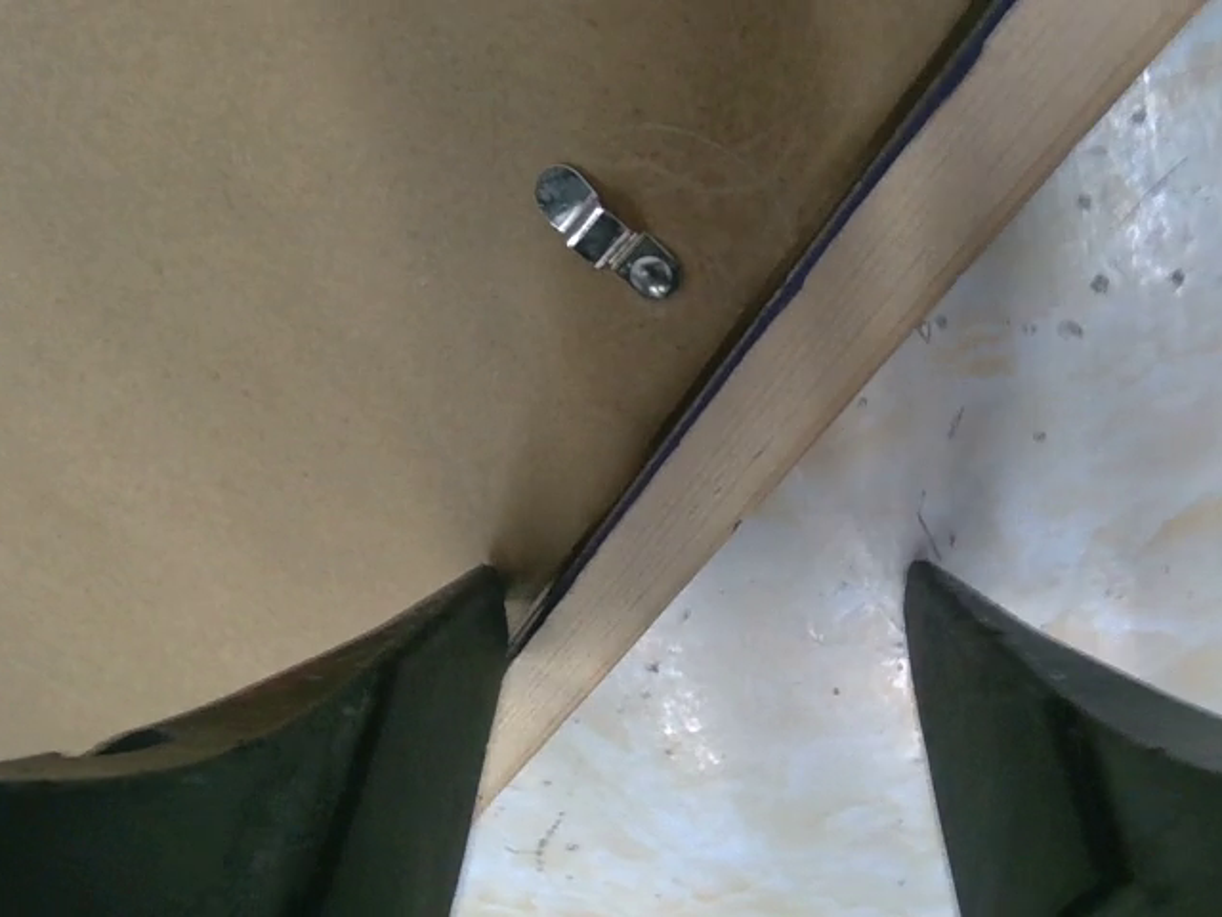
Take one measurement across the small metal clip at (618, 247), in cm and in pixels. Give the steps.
Actual size ≈ 2.4 cm
Edge pixels: (539, 179), (670, 293)
Apparent size = sqrt((670 - 539)^2 + (293 - 179)^2) = 174 px
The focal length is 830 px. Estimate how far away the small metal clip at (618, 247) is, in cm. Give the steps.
Distance = focal length * actual size / apparent size = 830 * 2.4 / 174 = 11.4 cm
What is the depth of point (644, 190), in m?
0.11
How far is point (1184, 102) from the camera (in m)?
0.10
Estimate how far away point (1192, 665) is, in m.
0.15
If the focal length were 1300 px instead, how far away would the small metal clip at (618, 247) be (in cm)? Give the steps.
Distance = focal length * actual size / apparent size = 1300 * 2.4 / 174 = 17.9 cm
